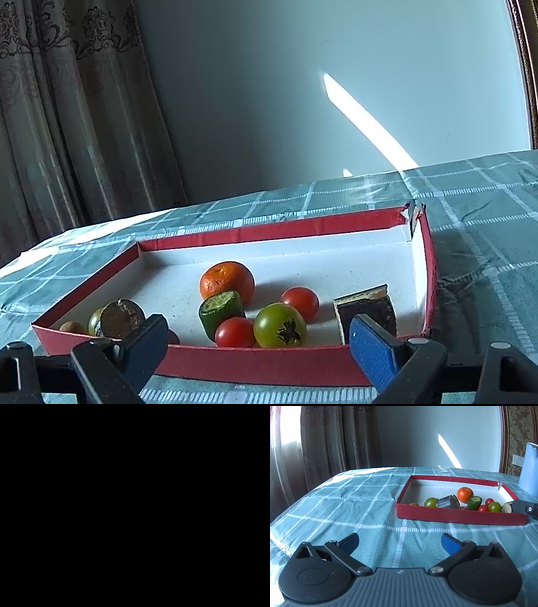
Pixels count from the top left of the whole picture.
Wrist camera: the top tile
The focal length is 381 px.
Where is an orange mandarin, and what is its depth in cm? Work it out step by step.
Position in the image: (227, 281)
Opposite edges: (200, 278), (254, 286)
Apparent size = √((254 - 200)² + (286 - 278)²) = 55 px
Physical size ≈ 4.5 cm
Distance from the camera = focal length × physical size / apparent size = 381 × 4.5 / 55 = 31.2 cm
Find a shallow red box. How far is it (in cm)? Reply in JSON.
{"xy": [264, 367], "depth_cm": 20.5}
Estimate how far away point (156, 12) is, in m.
1.221
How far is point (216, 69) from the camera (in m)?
1.210
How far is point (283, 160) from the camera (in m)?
1.234
